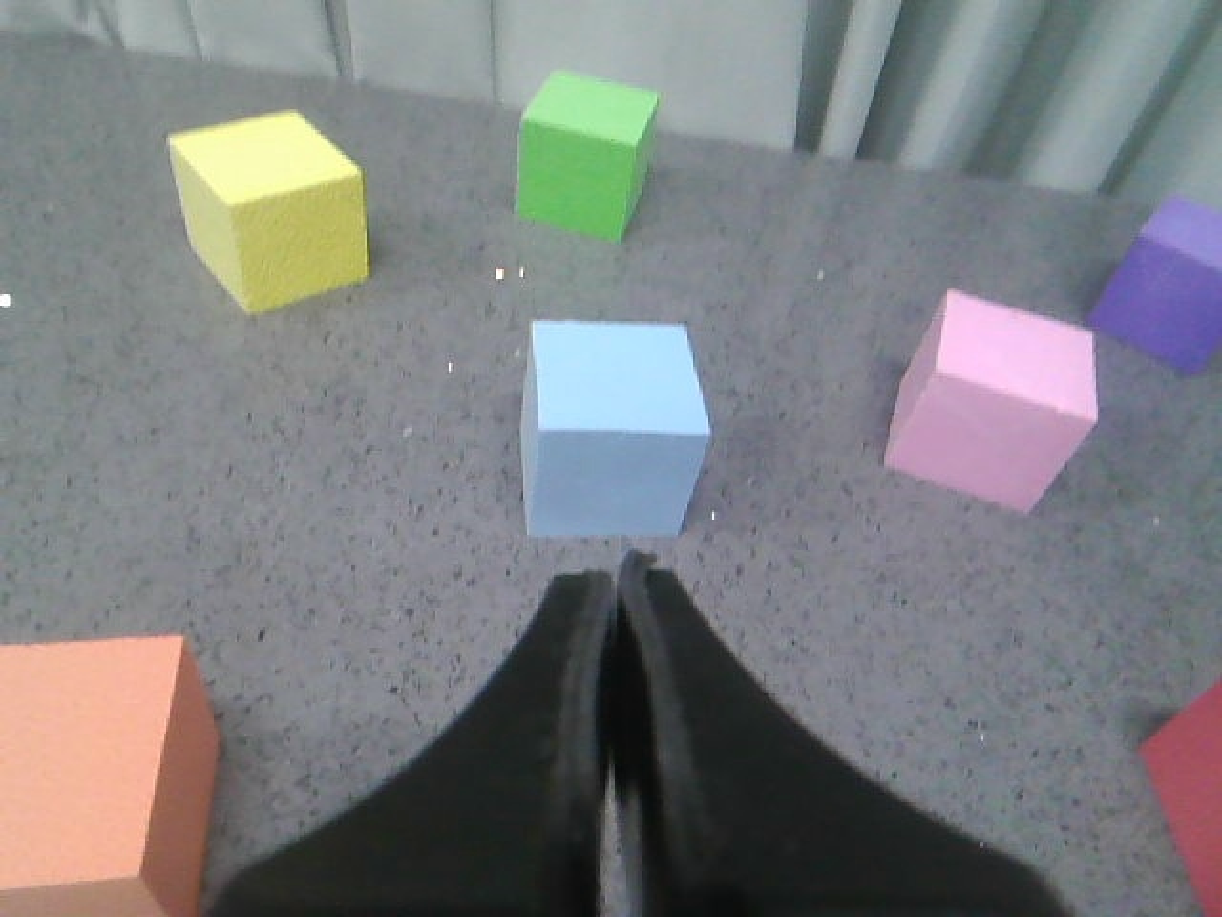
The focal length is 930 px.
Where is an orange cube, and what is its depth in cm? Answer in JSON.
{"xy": [96, 765], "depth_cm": 21.7}
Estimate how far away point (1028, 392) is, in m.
0.364
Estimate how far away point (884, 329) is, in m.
0.480
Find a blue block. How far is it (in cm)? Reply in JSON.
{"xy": [611, 426], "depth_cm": 31.7}
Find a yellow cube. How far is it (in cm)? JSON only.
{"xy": [268, 209], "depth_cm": 39.3}
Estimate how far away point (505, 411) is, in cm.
40.0
